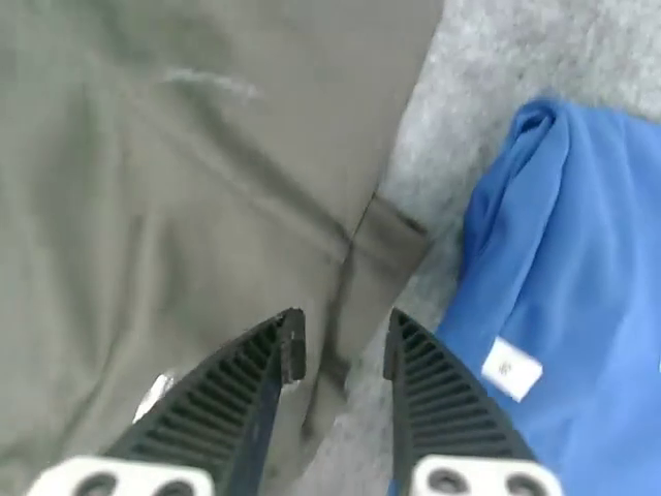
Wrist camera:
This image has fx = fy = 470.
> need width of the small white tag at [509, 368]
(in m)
0.019 meters
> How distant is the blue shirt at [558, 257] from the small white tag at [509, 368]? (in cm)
4.1 centimeters
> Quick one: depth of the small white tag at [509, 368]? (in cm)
16.0 centimeters
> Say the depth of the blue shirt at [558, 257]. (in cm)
15.1 centimeters
